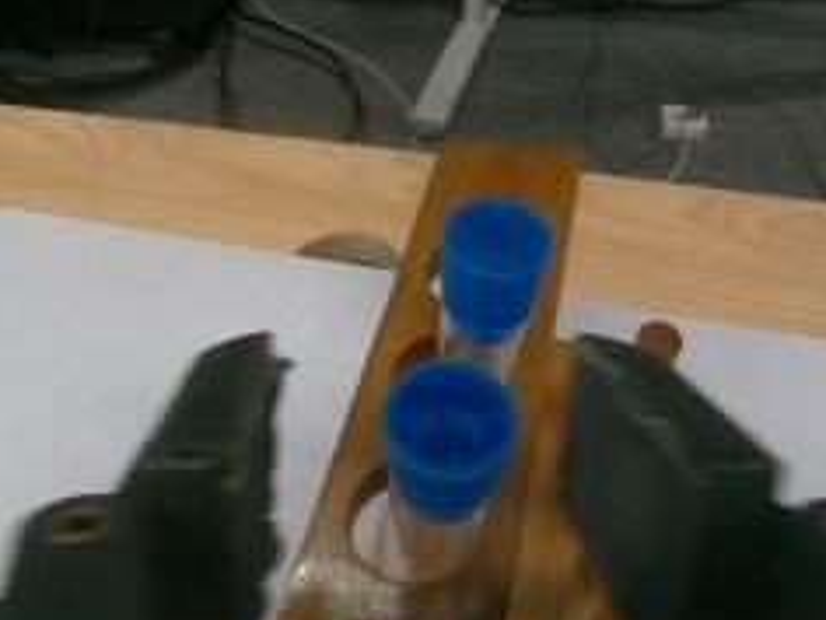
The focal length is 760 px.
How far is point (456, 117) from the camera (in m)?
1.408
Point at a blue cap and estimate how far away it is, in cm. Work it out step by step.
Location: (453, 408)
Edge pixels: (449, 362), (449, 520)
Span in pixels = 520 − 362 = 158 px
Real span ≈ 2.0 cm
Distance from the camera = focal length × real span / span in pixels = 760 × 2.0 / 158 = 9.6 cm
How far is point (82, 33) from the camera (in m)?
1.420
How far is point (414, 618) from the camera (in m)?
0.118
